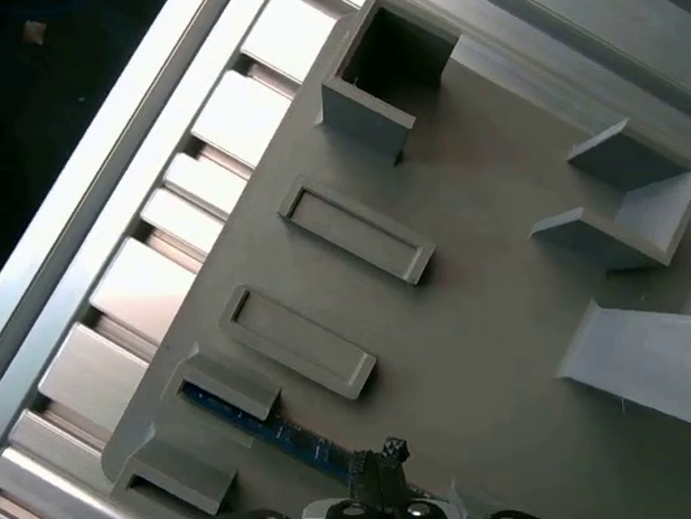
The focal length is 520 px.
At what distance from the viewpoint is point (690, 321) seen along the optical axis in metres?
0.14

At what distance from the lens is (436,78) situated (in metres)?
0.20

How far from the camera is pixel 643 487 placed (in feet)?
0.66

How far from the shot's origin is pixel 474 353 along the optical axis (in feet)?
0.66

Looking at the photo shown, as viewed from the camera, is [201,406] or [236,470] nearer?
[201,406]

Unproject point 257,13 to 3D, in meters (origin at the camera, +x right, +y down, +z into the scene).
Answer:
(-0.037, -0.102, 0.212)

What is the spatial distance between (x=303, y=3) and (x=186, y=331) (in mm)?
141

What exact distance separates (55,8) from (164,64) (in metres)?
1.03

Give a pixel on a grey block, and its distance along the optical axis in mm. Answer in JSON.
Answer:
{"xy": [230, 389], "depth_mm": 174}

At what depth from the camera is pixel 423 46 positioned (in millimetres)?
178

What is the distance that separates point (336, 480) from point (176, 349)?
0.08 m

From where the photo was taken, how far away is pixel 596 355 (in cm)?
18.5

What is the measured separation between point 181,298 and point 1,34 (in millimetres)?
1106

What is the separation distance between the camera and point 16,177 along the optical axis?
38.84 inches

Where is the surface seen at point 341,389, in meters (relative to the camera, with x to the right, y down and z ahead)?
(-0.001, 0.047, 0.186)

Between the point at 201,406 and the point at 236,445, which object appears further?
the point at 236,445

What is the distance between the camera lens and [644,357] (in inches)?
6.23
